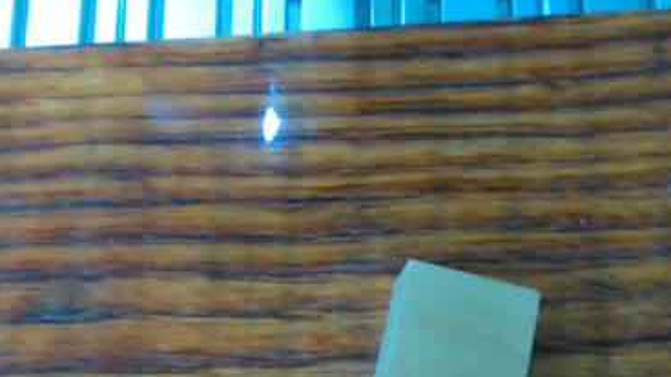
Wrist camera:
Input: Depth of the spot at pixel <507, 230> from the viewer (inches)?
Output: 17.8 inches.
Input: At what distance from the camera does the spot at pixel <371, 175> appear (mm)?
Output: 456 millimeters.
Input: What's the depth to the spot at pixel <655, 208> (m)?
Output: 0.457 meters.
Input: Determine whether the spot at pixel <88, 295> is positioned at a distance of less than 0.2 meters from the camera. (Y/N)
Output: N.
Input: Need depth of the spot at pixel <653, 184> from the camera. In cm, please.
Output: 46.0 centimeters.
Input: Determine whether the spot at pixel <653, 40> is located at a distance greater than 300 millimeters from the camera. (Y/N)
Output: Y.
